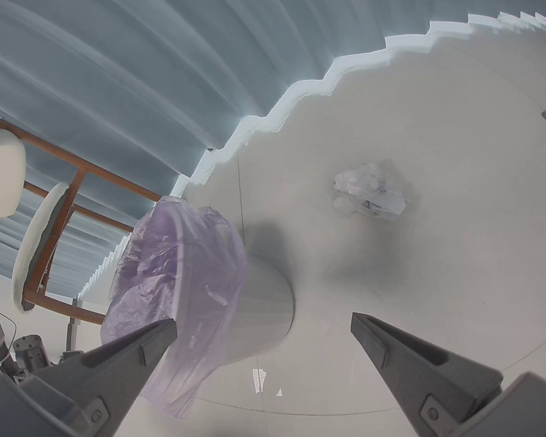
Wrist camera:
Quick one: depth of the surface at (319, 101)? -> Approx. 522 mm.
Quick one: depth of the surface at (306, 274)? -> Approx. 334 mm.
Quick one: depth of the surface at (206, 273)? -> Approx. 152 mm.
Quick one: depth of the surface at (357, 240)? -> Approx. 308 mm.
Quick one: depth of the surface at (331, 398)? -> Approx. 213 mm.
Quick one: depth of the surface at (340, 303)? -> Approx. 280 mm.
